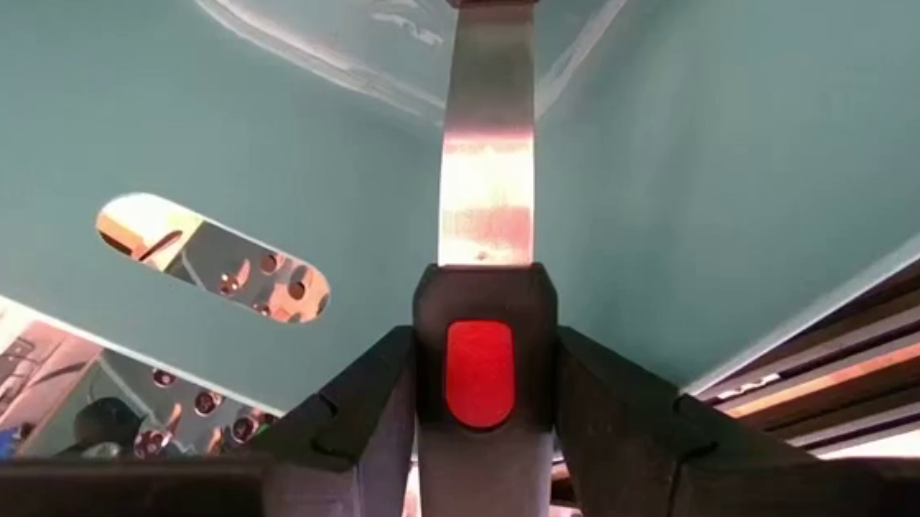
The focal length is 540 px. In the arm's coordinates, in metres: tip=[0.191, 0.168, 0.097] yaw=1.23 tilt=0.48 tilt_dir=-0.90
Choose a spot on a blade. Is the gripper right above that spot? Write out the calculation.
Blade: at (487, 142)
Going straight down, the gripper lands at: (484, 354)
Gap right in the image: about -0.006 m
Gap up in the image: about 0.037 m
Image right, in the arm's axes = (cos(yaw), sin(yaw)) = (cos(1.23), sin(1.23)) = (0.334, 0.942)
Image up, in the arm's axes = (-sin(yaw), cos(yaw)) = (-0.942, 0.334)
Move = gap right * image right + gap up * image up = -0.006 * (0.334, 0.942) + 0.037 * (-0.942, 0.334) = (-0.037, 0.007) m
New position = tip + move = (0.191, 0.168) + (-0.037, 0.007) = (0.154, 0.175) m
Length of the move = sqrt((-0.037)^2 + 0.007^2) = 0.038 m
Lined up (within 0.02 m)? 0.038 >= 0.02, so no
